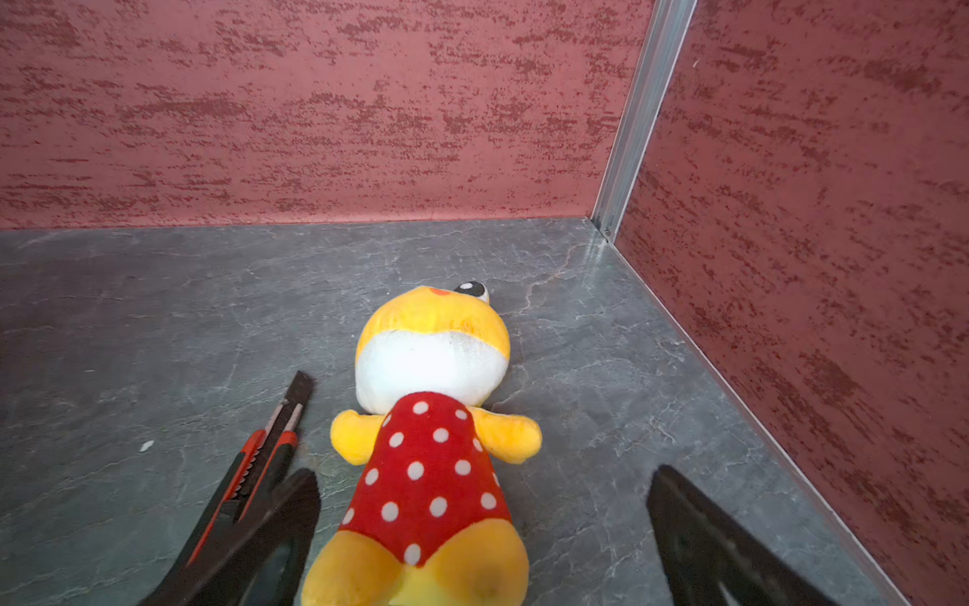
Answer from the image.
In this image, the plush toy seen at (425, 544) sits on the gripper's left.
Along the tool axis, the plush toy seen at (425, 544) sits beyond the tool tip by 29 millimetres.
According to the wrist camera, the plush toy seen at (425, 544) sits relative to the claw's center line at 78 millimetres down.
